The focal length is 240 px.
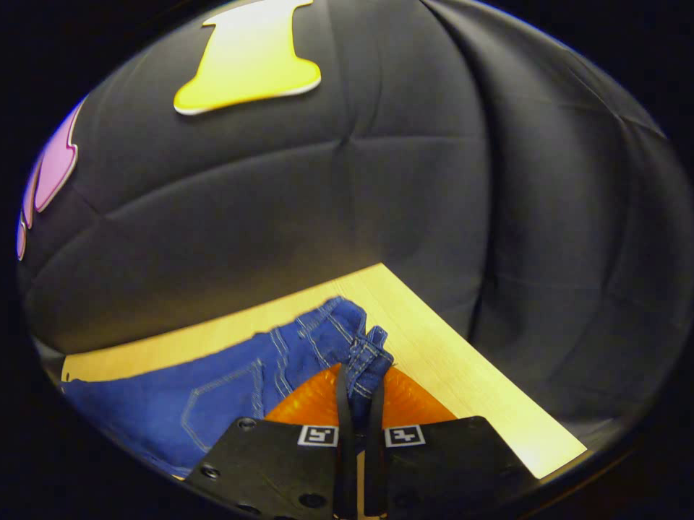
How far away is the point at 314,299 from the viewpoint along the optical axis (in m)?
0.34

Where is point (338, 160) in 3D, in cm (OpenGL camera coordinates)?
(-1.1, 13.3, -25.1)

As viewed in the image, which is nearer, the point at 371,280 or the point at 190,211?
the point at 190,211

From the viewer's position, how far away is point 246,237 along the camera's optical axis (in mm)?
264

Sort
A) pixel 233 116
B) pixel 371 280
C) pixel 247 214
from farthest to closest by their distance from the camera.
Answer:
pixel 371 280 > pixel 247 214 > pixel 233 116

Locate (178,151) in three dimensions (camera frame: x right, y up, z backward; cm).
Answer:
(-17.9, 13.1, -16.9)

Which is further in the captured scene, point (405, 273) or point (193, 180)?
point (405, 273)

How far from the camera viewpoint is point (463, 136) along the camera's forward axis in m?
0.29

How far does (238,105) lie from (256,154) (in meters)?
0.07

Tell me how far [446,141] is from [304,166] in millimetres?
217

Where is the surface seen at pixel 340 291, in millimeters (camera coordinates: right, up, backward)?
(-10, -54, -345)

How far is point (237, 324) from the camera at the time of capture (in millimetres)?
317

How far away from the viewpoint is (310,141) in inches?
8.83

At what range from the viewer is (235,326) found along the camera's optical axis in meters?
0.32

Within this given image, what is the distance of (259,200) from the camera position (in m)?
0.24

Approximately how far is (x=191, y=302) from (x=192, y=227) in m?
0.14

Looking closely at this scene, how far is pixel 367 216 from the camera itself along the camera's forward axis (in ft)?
1.02

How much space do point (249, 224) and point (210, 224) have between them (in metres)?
0.05

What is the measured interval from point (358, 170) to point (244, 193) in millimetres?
140

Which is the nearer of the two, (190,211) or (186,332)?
(190,211)

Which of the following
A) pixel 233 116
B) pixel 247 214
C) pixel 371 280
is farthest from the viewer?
pixel 371 280

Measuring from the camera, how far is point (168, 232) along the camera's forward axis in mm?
214

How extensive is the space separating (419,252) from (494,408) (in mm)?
305
